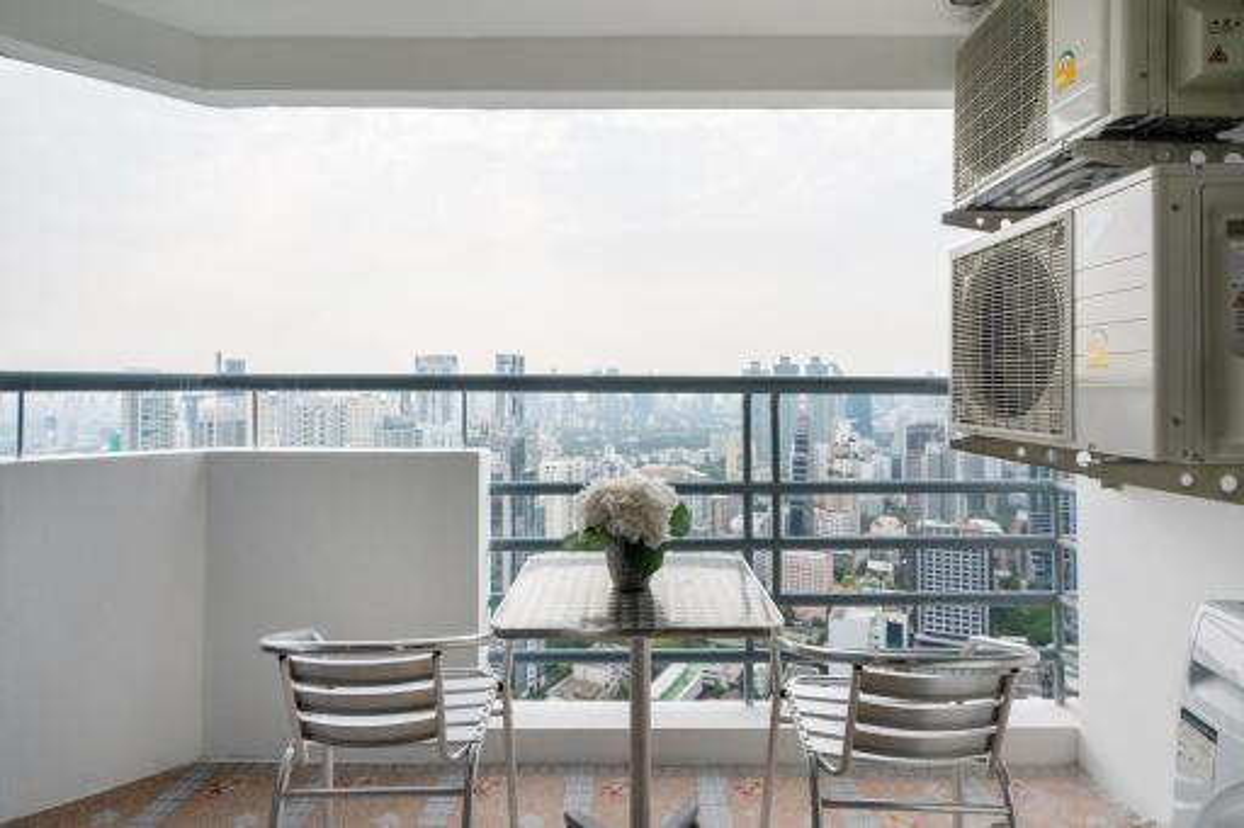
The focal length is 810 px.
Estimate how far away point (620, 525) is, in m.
2.006
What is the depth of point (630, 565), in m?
2.047
